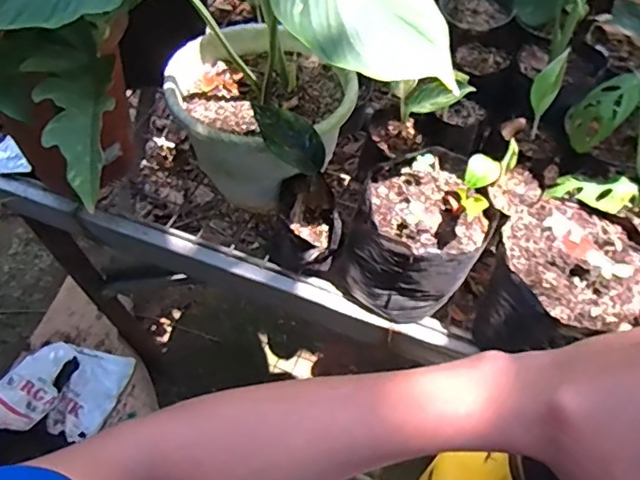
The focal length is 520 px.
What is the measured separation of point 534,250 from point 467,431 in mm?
350

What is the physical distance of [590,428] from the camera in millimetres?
214

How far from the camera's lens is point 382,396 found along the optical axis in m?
0.268

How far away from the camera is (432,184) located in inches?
24.19

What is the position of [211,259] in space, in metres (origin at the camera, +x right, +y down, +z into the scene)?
(-0.145, 0.026, 0.698)

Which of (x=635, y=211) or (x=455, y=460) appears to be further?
(x=635, y=211)

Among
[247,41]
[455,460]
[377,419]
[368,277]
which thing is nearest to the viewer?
[377,419]

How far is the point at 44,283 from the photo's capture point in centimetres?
150.2

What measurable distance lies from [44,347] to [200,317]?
1.359 feet

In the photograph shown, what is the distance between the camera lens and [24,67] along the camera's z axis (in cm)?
46.7

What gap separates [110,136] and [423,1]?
0.437 meters

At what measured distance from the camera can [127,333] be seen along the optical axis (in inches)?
49.42

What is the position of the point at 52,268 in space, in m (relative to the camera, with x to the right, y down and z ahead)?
(-0.781, 0.083, 1.526)

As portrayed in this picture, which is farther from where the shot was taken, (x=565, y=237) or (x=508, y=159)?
(x=508, y=159)

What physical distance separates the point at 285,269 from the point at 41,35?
14.49 inches

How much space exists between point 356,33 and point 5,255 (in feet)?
4.863

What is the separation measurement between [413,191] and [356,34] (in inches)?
8.53

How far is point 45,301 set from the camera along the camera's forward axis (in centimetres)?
148.3

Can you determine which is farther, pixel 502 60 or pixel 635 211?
pixel 502 60

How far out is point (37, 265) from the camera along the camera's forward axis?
153.5 cm

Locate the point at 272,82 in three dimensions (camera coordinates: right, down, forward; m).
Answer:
(-0.063, -0.209, 0.695)

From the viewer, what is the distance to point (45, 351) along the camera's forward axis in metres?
1.386

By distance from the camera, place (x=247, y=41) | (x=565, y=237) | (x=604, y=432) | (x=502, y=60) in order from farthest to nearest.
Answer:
(x=502, y=60) → (x=247, y=41) → (x=565, y=237) → (x=604, y=432)
